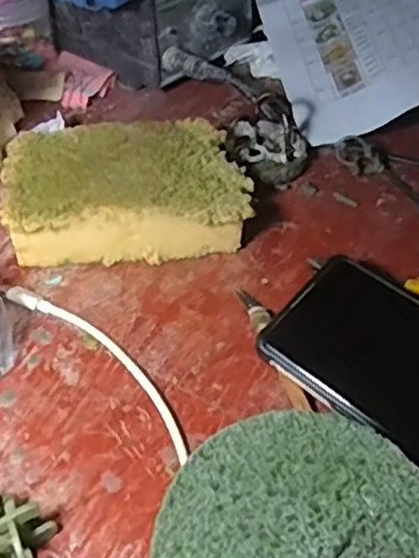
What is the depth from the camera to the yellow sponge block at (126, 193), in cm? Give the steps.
Opposite edges: (0, 198), (253, 189)
Real size parallel to the image plane ≈ 15.6 cm
Apparent size = √((253 − 0)² + (198 − 189)²) = 253 px
Focal length ≈ 680 px
Distance = focal length × real size / apparent size = 680 × 15.6 / 253 = 41.9 cm
